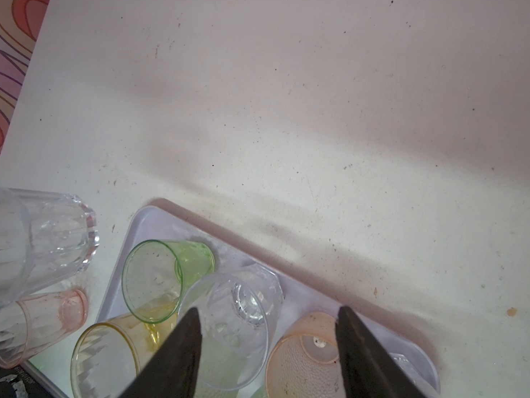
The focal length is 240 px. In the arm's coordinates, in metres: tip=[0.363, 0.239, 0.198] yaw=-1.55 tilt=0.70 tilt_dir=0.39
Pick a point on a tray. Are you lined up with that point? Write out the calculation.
Tray: at (154, 224)
Going straight down, the gripper lands at: (315, 262)
Offset right in the picture ≈ -0.219 m
Offset up in the picture ≈ 0.039 m
Picture right, in the arm's axes = (cos(yaw), sin(yaw)) = (cos(-1.55), sin(-1.55)) = (0.021, -1.000)
Picture up, in the arm's axes = (-sin(yaw), cos(yaw)) = (1.000, 0.021)
Move = offset right × picture right + offset up × picture up = -0.219 × (0.021, -1.000) + 0.039 × (1.000, 0.021) = (0.034, 0.220) m
New position = tip + move = (0.363, 0.239) + (0.034, 0.220) = (0.397, 0.459) m
Length of the move = √(0.034² + 0.220²) = 0.223 m
Lined up (within 0.02 m)? 0.223 ≥ 0.02, so no
